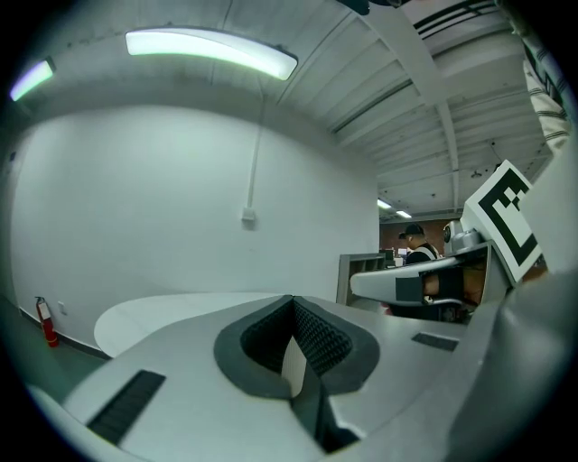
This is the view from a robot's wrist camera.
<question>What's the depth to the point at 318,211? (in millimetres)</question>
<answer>1265</answer>
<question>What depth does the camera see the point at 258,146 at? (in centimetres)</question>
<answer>98.9</answer>
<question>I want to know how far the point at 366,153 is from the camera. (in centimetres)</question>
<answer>183.4</answer>
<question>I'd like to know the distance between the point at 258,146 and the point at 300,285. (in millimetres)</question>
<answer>1222</answer>
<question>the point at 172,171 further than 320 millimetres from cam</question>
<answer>yes</answer>
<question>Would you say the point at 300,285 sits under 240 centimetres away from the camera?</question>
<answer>yes</answer>
